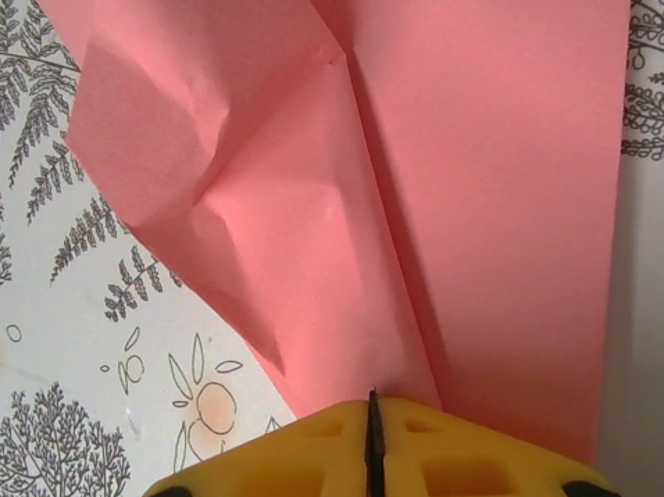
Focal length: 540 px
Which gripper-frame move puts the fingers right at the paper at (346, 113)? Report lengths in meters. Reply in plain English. Travel 0.005 metres left, 0.048 metres up and 0.023 metres forward.
